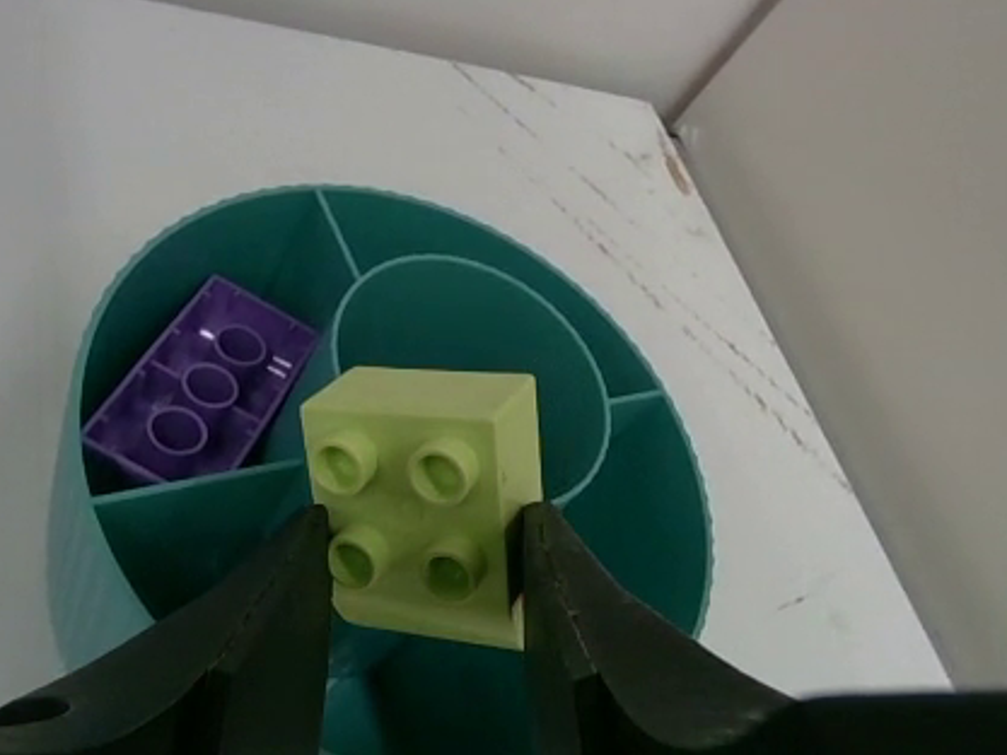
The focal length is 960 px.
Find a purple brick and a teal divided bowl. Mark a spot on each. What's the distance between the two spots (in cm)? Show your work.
Purple brick: at (199, 399), depth ≈ 21.6 cm
Teal divided bowl: at (402, 283), depth ≈ 20.6 cm
Offset across the image ≈ 5.3 cm
Depth offset = 21.6 - 20.6 = 1.0 cm
Total distance = √(offset across the image² + depth offset²) = √(5.3² + 1.0²) = 5.4 cm
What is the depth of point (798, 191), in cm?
48.7
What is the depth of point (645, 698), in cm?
7.5
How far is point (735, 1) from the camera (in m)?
0.50
